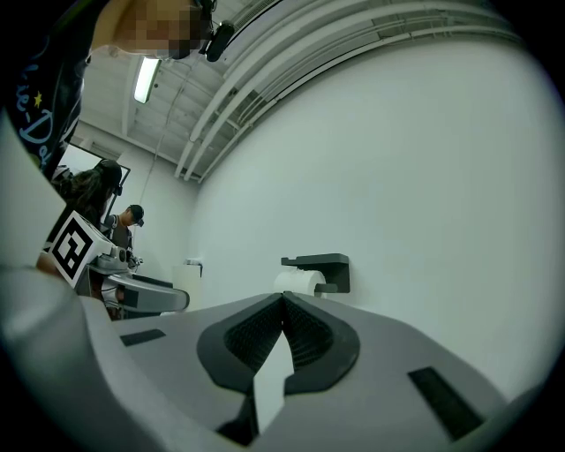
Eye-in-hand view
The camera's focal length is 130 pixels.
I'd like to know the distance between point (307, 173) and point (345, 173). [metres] Straight line: 0.171 metres.
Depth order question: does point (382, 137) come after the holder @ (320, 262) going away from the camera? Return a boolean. true
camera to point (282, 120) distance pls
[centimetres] I'd say 91.6 centimetres.
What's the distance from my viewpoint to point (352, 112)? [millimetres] Its depth is about 485 millimetres.
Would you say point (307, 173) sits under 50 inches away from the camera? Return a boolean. true
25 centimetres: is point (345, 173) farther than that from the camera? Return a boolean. true
